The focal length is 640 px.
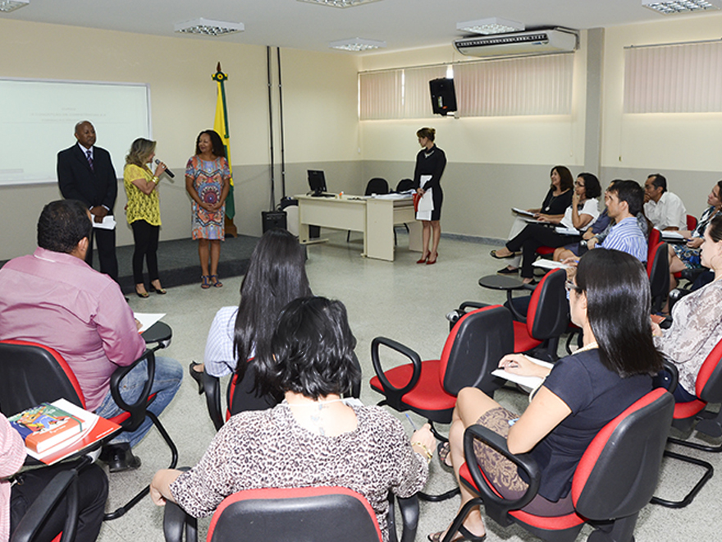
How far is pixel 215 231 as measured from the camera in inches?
250

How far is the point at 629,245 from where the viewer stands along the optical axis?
4.01 meters

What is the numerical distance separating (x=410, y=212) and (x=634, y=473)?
6.34m

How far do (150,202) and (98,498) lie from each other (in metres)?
4.30

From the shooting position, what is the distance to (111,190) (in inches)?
227

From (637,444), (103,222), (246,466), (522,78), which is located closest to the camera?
(246,466)

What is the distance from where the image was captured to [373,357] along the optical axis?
2840 mm

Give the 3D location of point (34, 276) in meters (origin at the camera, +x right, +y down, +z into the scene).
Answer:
(-1.24, 0.02, 2.42)

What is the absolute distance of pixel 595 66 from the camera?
764 cm

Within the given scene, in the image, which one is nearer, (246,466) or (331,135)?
(246,466)

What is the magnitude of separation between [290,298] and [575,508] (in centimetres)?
117

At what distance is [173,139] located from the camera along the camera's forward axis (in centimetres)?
831

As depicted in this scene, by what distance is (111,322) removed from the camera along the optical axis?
244cm

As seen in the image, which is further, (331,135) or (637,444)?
(331,135)

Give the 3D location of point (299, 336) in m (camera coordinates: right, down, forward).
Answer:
(-0.15, 0.15, 1.52)

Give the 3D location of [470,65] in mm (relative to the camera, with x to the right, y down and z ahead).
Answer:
(1507, -2828, 8760)

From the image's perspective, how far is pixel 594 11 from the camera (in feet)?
21.3

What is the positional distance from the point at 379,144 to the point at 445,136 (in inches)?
53.7

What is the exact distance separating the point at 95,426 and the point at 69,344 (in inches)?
26.3

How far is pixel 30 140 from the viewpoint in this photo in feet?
23.2

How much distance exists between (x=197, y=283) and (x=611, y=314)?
5536mm

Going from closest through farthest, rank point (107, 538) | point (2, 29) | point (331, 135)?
point (107, 538) → point (2, 29) → point (331, 135)

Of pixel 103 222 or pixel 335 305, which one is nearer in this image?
pixel 335 305
